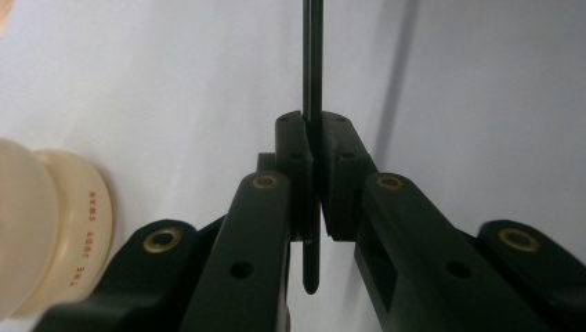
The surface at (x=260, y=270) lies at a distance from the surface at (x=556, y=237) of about 12.4 cm.
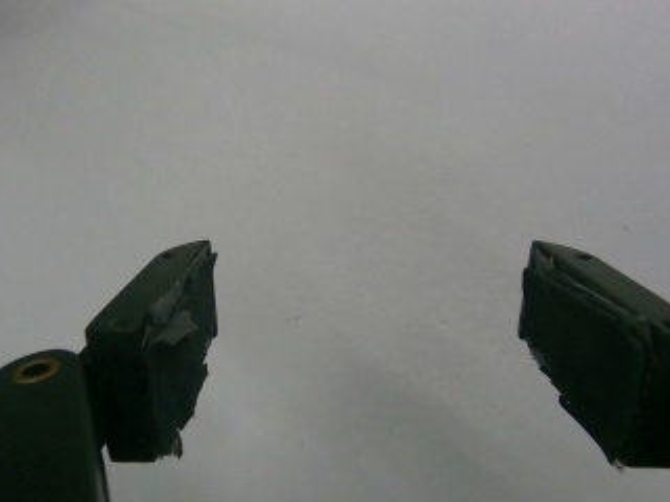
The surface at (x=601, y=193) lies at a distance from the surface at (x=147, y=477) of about 20.3 cm.
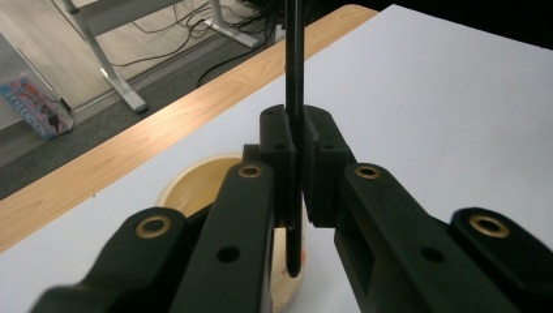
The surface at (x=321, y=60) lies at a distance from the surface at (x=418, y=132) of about 19.1 cm.
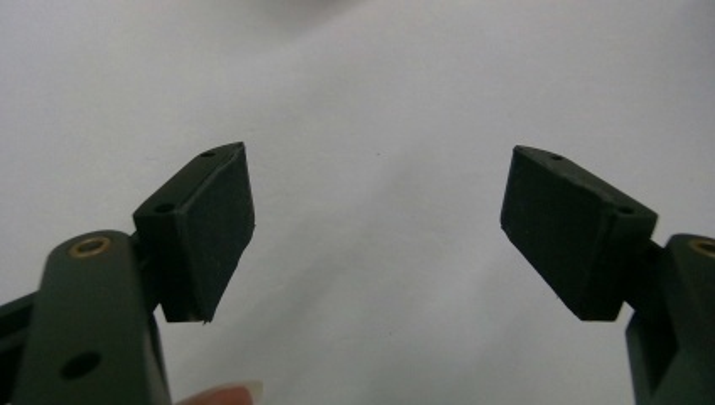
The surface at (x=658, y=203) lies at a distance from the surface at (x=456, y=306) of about 10.9 cm.
